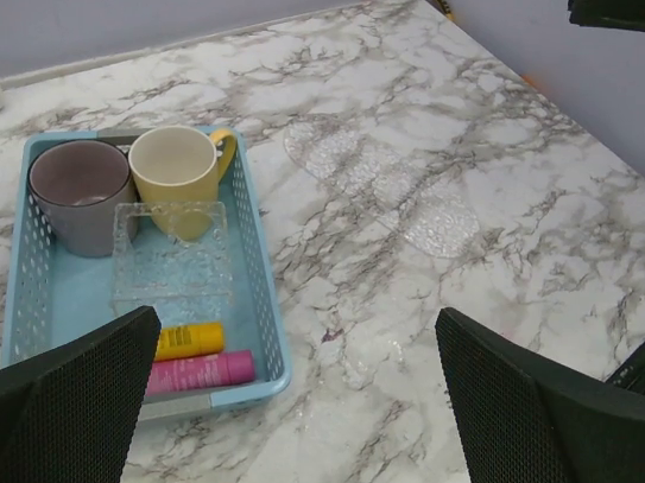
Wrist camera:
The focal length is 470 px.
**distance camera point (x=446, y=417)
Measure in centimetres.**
Roughly 45.2 cm.

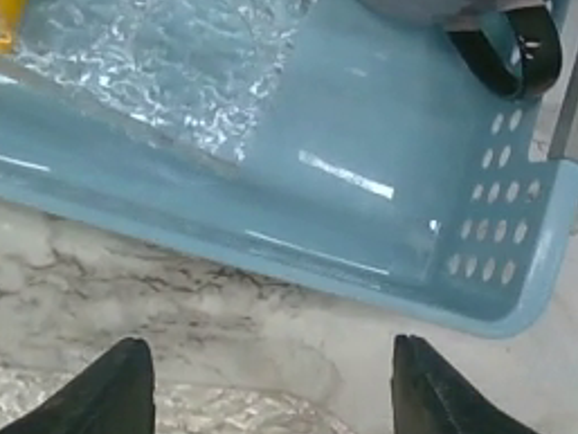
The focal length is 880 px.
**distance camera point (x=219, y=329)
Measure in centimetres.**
Roughly 36.0 cm.

